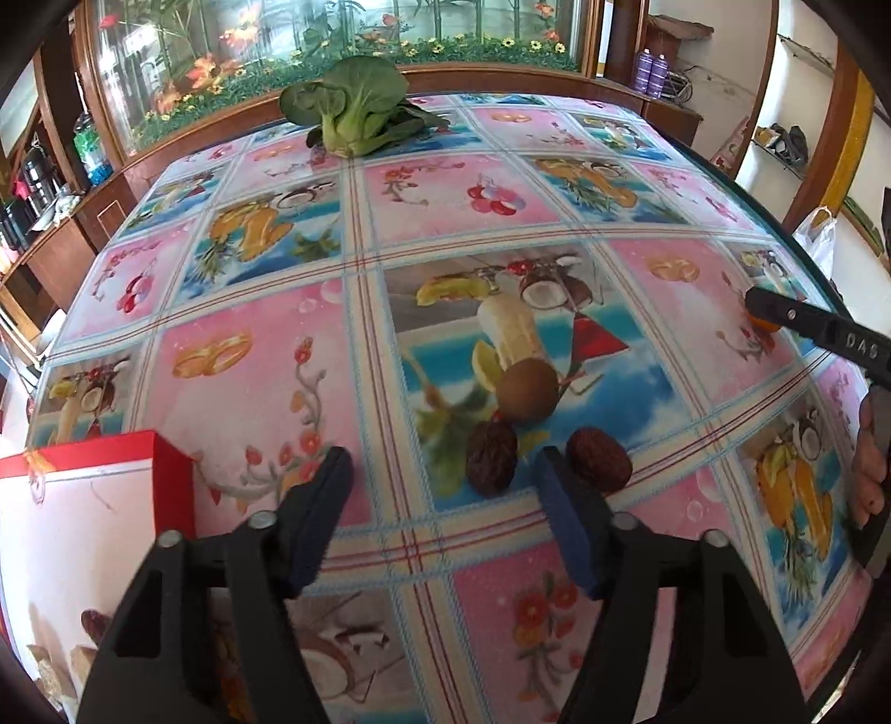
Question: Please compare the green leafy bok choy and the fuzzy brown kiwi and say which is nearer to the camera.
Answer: The fuzzy brown kiwi sits closer.

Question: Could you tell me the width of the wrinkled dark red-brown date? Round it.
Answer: I'd estimate 2 cm.

